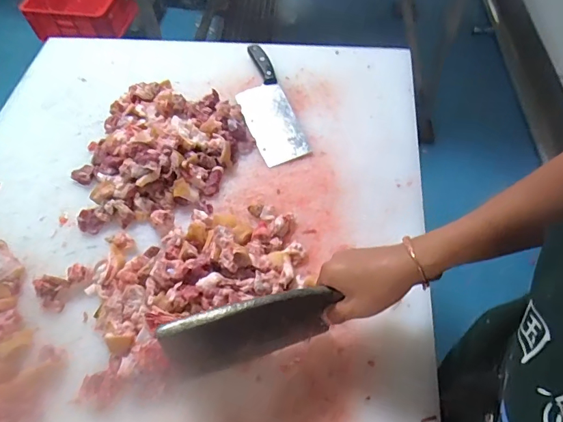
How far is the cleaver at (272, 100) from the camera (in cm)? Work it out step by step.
Edge pixels: (248, 45), (300, 157)
Physical size ≈ 23.1 cm
Size in pixels = √((300 − 248)² + (157 − 45)²) = 123 px
Focal length ≈ 420 px
Distance = focal length × physical size ÷ size in pixels = 420 × 23.1 ÷ 123 = 78.9 cm
